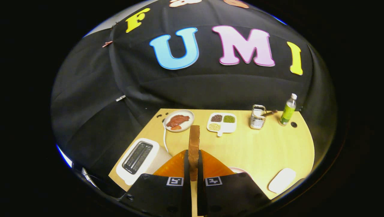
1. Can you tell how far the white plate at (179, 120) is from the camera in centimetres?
61.5 cm
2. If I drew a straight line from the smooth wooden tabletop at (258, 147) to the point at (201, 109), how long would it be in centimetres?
51.6 cm
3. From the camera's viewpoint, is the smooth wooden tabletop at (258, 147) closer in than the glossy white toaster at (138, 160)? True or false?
false
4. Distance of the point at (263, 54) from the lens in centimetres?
36.1 cm
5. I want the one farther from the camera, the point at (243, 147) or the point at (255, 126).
the point at (255, 126)
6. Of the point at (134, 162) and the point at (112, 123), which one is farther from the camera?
the point at (112, 123)
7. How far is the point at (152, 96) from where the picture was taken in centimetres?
80.9 cm
